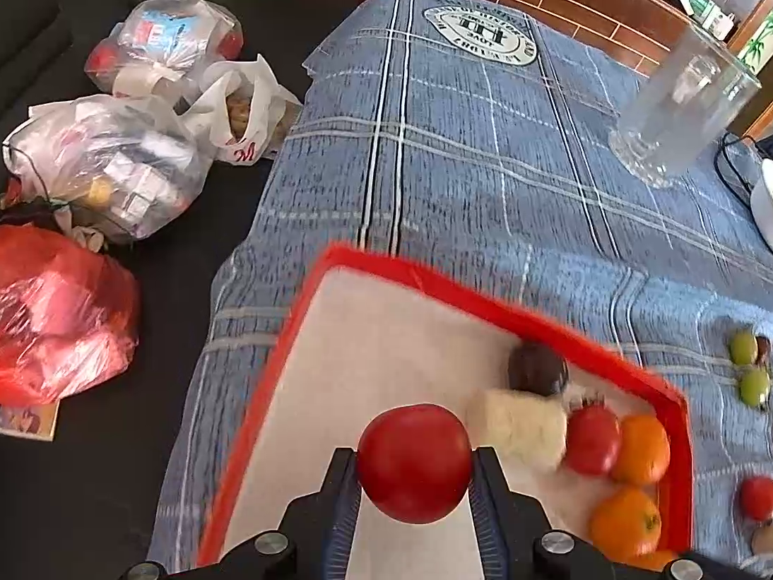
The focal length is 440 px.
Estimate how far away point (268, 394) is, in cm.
14.6
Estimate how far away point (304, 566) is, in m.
0.074
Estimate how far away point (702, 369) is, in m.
0.253
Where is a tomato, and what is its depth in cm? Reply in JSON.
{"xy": [412, 456], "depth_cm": 10.6}
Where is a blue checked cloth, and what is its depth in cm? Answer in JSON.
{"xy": [452, 160], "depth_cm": 26.0}
